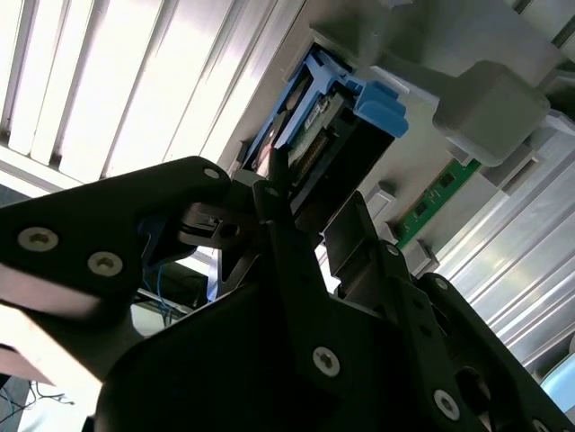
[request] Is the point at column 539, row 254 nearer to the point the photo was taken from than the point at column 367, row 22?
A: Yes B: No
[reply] B: No
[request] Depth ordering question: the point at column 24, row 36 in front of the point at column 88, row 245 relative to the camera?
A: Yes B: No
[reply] B: No
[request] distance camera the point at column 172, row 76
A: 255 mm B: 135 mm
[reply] A: 255 mm
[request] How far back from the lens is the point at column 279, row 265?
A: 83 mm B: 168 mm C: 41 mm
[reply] A: 83 mm
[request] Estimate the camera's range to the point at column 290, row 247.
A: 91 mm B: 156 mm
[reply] A: 91 mm
